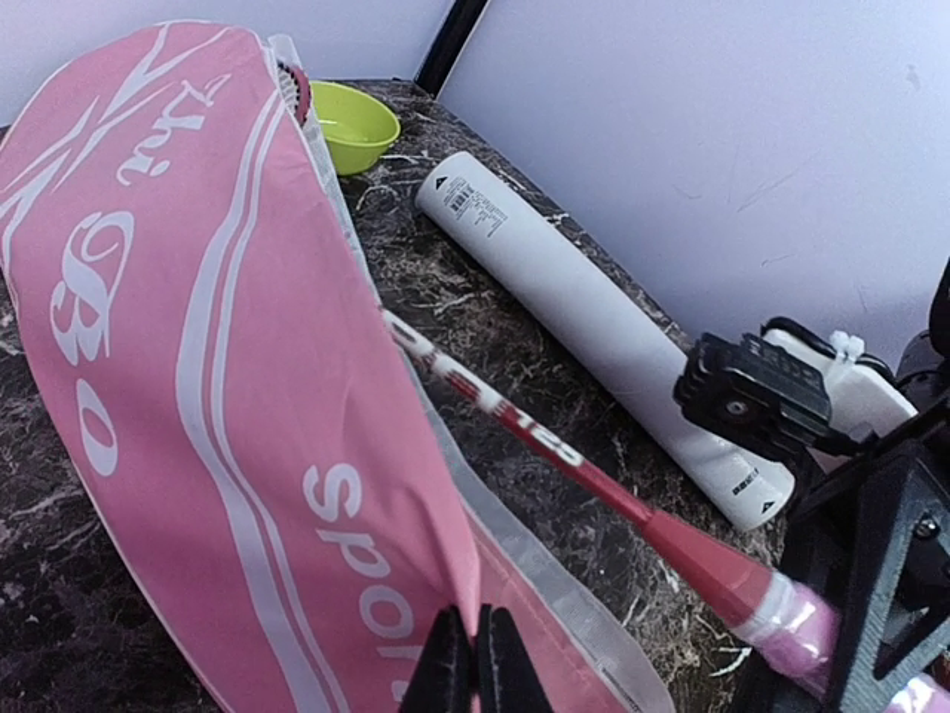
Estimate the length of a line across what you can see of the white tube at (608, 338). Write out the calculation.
Physical span ≈ 6.1 cm
Opposite edges: (583, 363), (638, 309)
Span in the image = √((638 - 583)² + (363 - 309)²) = 77 px
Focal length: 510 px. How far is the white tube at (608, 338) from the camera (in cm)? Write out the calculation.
Depth = focal length × physical span / span in the image = 510 × 6.1 / 77 = 40.4 cm
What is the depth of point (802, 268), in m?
0.485
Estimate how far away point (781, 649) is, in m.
0.108
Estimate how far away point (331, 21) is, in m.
0.498
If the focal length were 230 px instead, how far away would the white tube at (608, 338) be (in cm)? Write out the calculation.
Depth = focal length × physical span / span in the image = 230 × 6.1 / 77 = 18.2 cm
